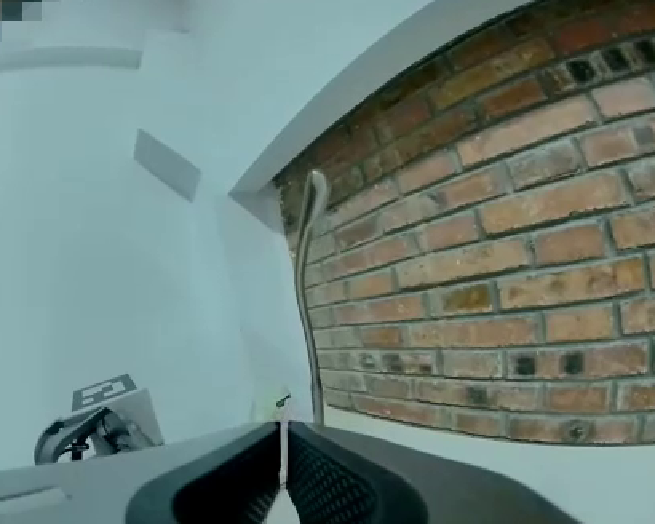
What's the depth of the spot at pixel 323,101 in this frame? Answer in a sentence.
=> The z-distance from the camera to the spot at pixel 323,101 is 41.8 cm.
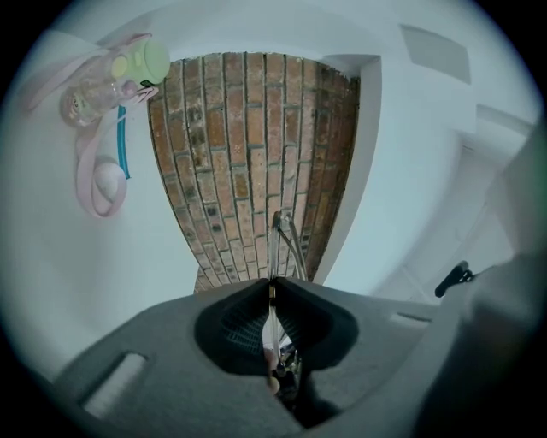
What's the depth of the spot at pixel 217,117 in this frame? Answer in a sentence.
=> The z-distance from the camera to the spot at pixel 217,117 is 30.3 cm.
